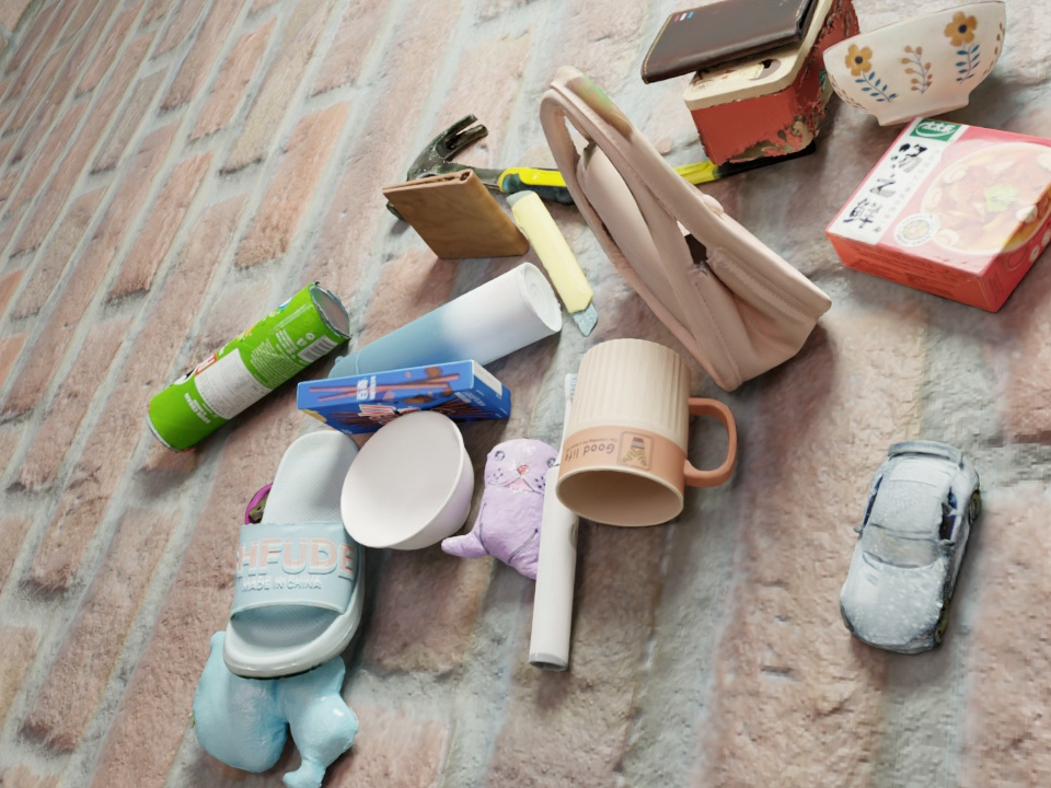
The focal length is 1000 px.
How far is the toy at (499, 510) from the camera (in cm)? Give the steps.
Edges: (526, 438), (490, 556)
True span ≈ 9.2 cm
Span in pixels = √((526 - 490)² + (556 - 438)²) = 123 px
Depth = focal length · true span / span in pixels = 1000 · 9.2 / 123 = 74.8 cm
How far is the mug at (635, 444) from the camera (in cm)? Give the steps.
Edges: (639, 339), (639, 527)
True span ≈ 12.9 cm
Span in pixels = 527 - 339 = 188 px
Depth = focal length · true span / span in pixels = 1000 · 12.9 / 188 = 68.6 cm
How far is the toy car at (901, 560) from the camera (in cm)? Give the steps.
Edges: (940, 442), (880, 649)
True span ≈ 12.0 cm
Span in pixels = √((940 - 880)² + (649 - 442)²) = 216 px
Depth = focal length · true span / span in pixels = 1000 · 12.0 / 216 = 55.6 cm
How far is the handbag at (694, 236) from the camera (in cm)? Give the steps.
Edges: (540, 103), (805, 345)
True span ≈ 24.2 cm
Span in pixels = √((805 - 540)² + (345 - 103)²) = 359 px
Depth = focal length · true span / span in pixels = 1000 · 24.2 / 359 = 67.4 cm
